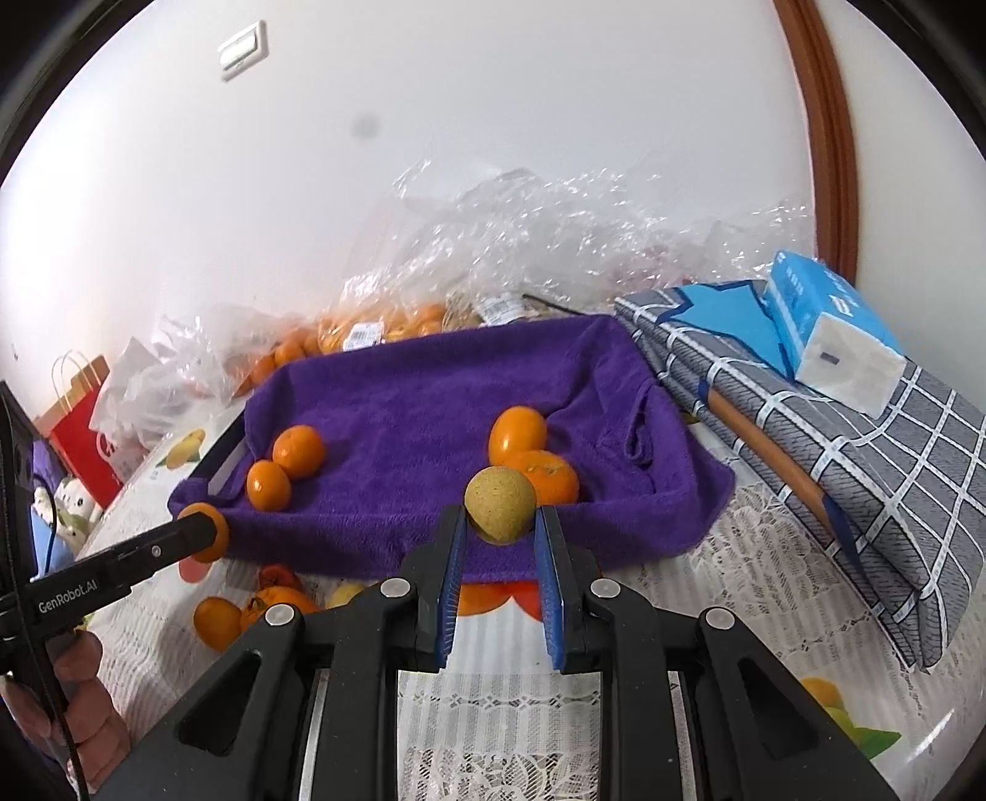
Comparing how far the small round tan fruit at x=501, y=501 and the towel at x=405, y=415 are from the camera, the farther is the towel.
To grasp the small round tan fruit at x=501, y=501, the gripper must open about 2.2 cm.
The Euclidean distance from the towel at x=405, y=415 to the small round tan fruit at x=501, y=501 measures 19.2 cm.
